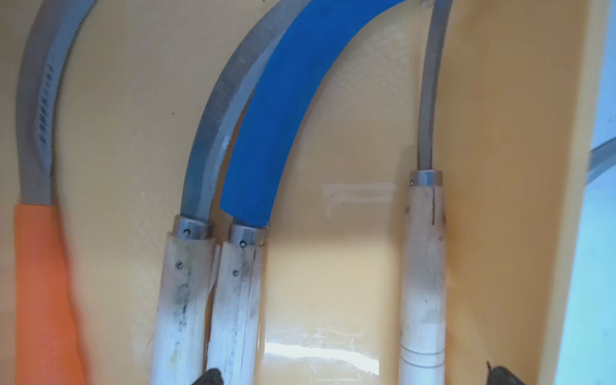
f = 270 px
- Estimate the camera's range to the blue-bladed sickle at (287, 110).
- 13 centimeters
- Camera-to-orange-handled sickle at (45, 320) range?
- 14 centimeters
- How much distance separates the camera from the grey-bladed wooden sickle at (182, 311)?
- 13 centimeters
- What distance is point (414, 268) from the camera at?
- 13 centimeters
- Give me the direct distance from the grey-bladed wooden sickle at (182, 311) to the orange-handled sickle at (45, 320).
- 7 centimeters
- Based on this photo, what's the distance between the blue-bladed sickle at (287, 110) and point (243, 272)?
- 8 centimeters
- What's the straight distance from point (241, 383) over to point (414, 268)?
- 10 centimeters
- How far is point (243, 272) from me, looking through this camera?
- 13 centimeters
